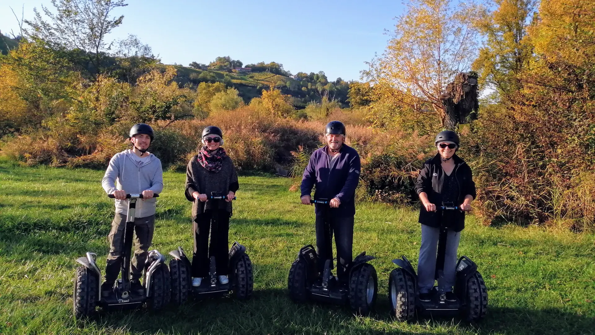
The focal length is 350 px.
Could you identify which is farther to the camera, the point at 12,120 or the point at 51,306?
the point at 12,120

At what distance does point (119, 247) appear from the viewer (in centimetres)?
358

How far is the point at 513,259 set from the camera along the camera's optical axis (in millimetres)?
5270

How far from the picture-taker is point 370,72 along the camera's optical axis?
15.6m

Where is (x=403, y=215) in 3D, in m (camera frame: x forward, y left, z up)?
(7.90, -2.40, -1.09)

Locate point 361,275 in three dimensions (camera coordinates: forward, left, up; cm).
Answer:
(360, -66, -112)

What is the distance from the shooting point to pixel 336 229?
3777 millimetres

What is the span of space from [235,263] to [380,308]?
1666 millimetres

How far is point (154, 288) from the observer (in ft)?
11.4

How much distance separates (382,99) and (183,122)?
34.5ft

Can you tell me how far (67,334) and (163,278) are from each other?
89 cm

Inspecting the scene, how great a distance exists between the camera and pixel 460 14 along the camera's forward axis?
1562 cm

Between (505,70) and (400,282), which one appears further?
(505,70)

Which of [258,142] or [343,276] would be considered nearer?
[343,276]

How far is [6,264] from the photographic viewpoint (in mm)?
4547

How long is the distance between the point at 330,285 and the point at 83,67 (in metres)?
28.0

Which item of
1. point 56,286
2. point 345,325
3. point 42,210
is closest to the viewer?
point 345,325

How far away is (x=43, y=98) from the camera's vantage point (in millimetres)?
20219

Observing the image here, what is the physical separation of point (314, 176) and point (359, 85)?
13.3 meters

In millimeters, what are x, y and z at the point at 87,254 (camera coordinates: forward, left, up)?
(3551, 2129, -886)

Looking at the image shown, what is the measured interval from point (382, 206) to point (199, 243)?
5.95m

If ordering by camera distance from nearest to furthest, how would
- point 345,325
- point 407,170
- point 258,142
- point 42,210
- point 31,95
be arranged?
point 345,325, point 42,210, point 407,170, point 258,142, point 31,95

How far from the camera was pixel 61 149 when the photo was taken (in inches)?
653
